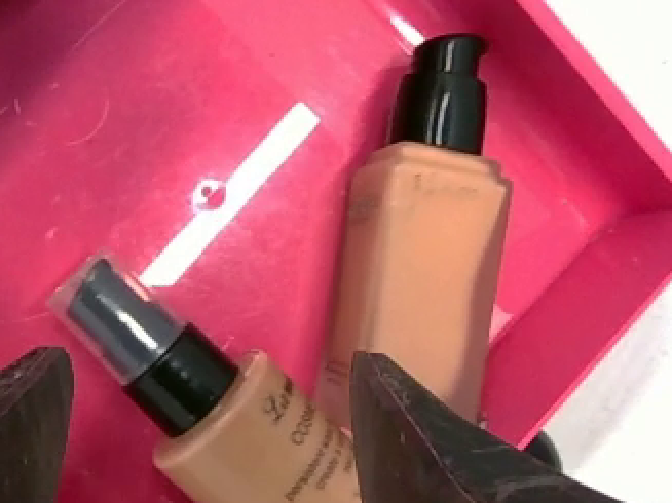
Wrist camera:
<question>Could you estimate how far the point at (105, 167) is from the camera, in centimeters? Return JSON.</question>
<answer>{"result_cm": 19.8}</answer>
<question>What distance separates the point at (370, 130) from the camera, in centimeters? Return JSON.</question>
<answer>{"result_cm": 21.5}</answer>
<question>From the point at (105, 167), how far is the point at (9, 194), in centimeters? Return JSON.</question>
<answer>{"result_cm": 2.5}</answer>
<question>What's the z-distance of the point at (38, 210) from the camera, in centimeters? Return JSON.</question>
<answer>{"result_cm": 19.2}</answer>
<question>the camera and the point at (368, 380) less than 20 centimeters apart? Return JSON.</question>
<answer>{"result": true}</answer>
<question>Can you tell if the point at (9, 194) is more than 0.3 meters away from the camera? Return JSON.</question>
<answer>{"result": false}</answer>
